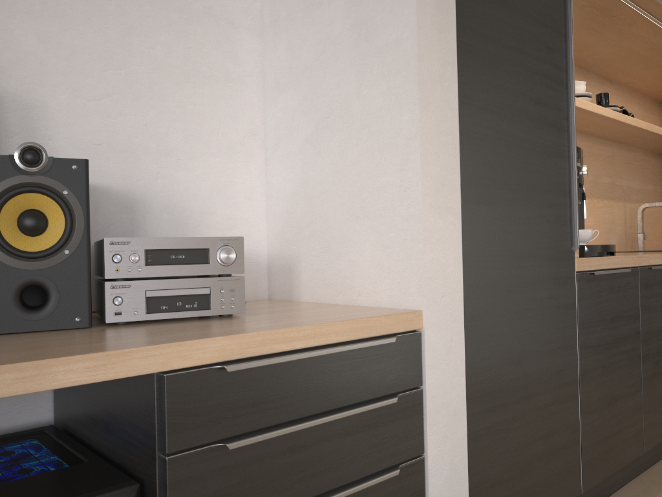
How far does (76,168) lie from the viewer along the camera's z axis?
110 cm

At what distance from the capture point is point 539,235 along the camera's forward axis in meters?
1.65

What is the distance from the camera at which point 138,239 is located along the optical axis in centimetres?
115

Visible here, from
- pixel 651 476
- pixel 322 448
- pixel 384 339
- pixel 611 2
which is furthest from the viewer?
pixel 611 2

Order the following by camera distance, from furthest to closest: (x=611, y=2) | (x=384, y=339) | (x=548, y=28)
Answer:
(x=611, y=2), (x=548, y=28), (x=384, y=339)

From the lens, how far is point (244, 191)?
5.54ft

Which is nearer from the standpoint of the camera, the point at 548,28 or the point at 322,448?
the point at 322,448

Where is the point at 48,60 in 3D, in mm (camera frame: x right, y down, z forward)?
(-660, -438, 1337)

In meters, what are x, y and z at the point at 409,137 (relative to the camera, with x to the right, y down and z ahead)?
(0.18, -0.25, 1.32)

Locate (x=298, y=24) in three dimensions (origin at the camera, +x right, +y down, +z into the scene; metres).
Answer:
(-0.09, -0.63, 1.61)

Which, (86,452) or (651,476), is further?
(651,476)

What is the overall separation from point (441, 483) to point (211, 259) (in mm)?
731

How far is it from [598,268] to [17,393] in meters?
1.74

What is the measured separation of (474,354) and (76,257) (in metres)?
0.94

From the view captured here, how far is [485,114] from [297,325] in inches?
30.8

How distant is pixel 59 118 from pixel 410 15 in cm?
85

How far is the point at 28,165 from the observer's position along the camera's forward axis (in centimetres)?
106

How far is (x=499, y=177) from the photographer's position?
1515mm

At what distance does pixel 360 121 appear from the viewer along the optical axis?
143 cm

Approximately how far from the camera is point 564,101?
1.77 meters

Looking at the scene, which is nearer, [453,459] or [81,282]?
[81,282]

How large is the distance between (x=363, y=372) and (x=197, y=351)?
0.38 meters

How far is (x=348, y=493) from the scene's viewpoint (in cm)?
111
